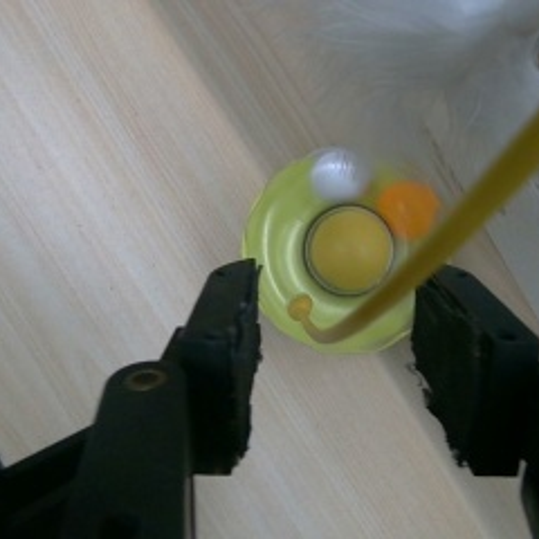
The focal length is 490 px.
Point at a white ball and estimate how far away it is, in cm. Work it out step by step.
Pixel: (337, 171)
Edge pixels: (311, 175), (369, 175)
Size in pixels = 369 − 311 = 58 px
Actual size ≈ 2.3 cm
Depth = focal length × actual size ÷ size in pixels = 490 × 2.3 ÷ 58 = 19.4 cm
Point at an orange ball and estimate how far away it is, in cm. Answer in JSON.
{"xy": [407, 203], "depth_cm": 19.0}
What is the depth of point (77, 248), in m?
0.243
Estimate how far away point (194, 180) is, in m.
0.245
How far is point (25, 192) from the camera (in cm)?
24.1
